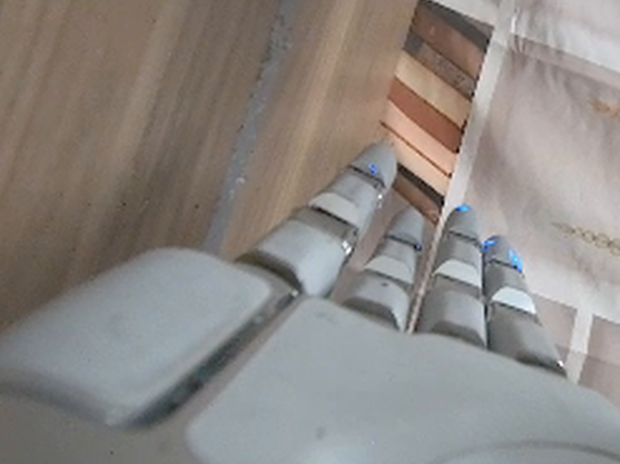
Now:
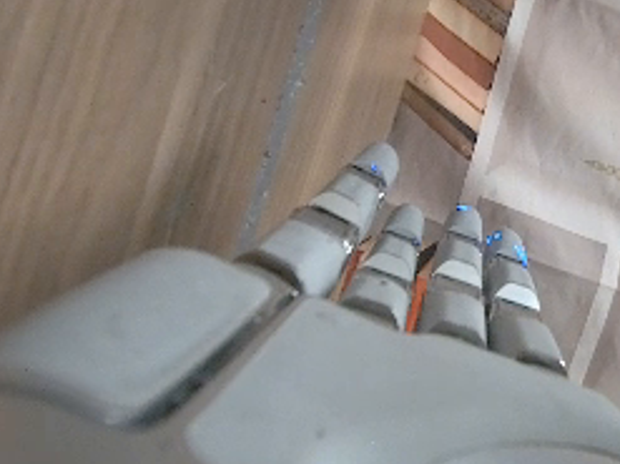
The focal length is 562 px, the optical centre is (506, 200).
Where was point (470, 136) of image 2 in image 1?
[437, 199]
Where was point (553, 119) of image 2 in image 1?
[521, 182]
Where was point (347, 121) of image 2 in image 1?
[303, 199]
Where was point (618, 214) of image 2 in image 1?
[588, 277]
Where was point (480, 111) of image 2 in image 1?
[447, 174]
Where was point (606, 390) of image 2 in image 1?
hidden
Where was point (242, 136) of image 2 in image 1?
[173, 242]
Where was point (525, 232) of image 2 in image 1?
hidden
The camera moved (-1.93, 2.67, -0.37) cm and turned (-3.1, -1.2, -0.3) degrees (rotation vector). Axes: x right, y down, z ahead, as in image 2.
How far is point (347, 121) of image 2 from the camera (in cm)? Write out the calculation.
Match in image 1: (303, 199)
Lens distortion: small, but non-square pixels can throw off triangulation
Depth by eye ~ 37.0 cm
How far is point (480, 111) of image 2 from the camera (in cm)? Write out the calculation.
Match in image 1: (447, 174)
Lens distortion: small, but non-square pixels can throw off triangulation
Depth by eye ~ 52.6 cm
